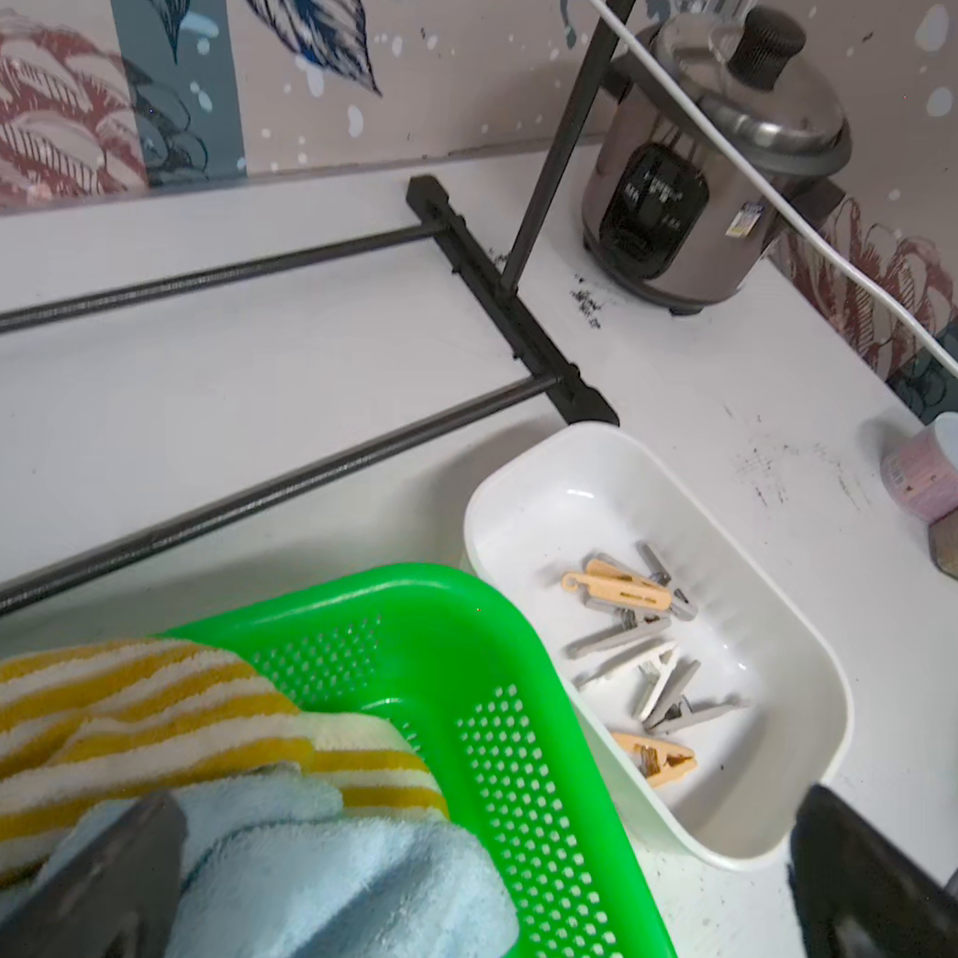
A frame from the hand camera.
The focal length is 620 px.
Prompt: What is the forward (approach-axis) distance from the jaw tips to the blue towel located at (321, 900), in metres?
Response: 0.056 metres

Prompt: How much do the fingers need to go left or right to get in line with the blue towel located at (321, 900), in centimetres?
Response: Left: 5.2 centimetres

